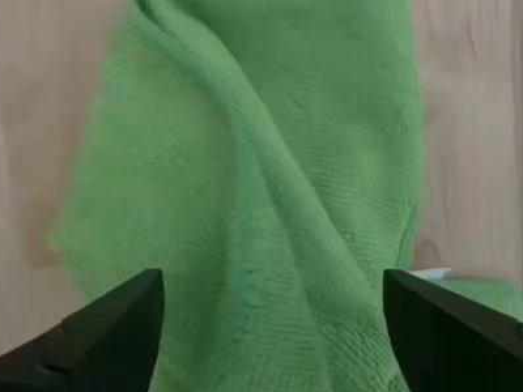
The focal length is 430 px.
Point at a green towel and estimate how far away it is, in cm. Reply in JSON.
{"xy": [258, 200], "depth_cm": 14.6}
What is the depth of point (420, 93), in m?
0.156
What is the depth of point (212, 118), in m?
0.144
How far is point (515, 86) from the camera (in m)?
0.161
